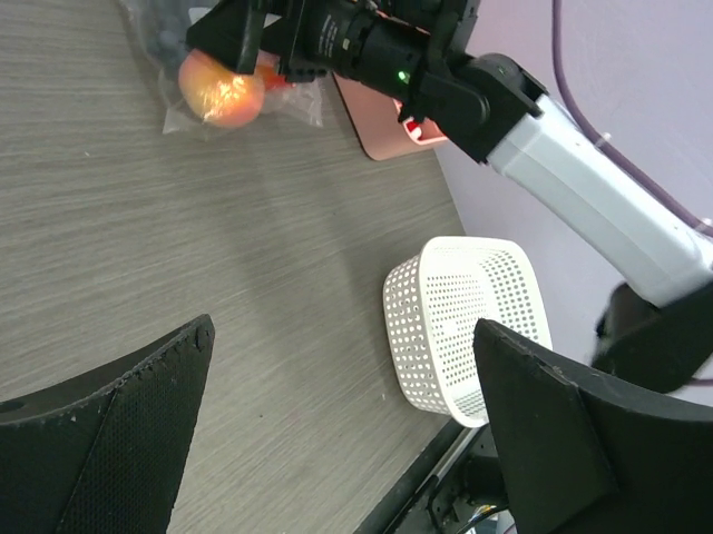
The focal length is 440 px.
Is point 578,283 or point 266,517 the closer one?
point 266,517

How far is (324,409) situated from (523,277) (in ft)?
1.50

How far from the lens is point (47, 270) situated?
31.9cm

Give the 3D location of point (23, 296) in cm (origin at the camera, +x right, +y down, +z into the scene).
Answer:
(-23.6, 1.9, 30.5)

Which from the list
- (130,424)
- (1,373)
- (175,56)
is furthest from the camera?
(175,56)

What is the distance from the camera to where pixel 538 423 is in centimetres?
9.9

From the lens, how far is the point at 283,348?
45.3cm

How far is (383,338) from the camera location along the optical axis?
56.9cm

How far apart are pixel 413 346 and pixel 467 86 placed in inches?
12.18

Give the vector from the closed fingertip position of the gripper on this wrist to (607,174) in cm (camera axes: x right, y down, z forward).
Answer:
(18.2, -8.7, 16.1)

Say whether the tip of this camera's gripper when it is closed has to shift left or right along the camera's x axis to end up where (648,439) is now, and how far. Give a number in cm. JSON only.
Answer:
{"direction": "right", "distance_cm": 4.6}

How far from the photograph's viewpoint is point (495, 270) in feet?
2.55

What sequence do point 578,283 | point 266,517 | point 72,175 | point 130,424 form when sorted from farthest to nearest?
1. point 578,283
2. point 266,517
3. point 72,175
4. point 130,424

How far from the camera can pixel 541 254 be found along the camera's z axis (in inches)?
30.59

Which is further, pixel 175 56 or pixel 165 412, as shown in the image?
pixel 175 56

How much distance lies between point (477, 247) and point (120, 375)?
61.4 centimetres

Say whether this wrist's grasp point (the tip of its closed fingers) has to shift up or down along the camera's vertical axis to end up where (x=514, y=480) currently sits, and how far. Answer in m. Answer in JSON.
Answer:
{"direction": "down", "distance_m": 0.037}

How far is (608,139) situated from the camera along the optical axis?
0.67m

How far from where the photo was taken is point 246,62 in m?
0.35

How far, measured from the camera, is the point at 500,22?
0.71 meters

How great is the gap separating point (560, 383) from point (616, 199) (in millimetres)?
277

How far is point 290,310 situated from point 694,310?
35.2cm

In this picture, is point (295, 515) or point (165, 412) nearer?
point (165, 412)

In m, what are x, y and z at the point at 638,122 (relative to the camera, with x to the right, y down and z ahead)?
(0.417, -0.217, 0.641)

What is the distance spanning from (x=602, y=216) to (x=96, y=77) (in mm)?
434

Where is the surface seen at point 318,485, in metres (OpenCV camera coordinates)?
(-0.040, 0.221, 0.444)

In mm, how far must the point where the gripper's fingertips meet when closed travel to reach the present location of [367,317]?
409
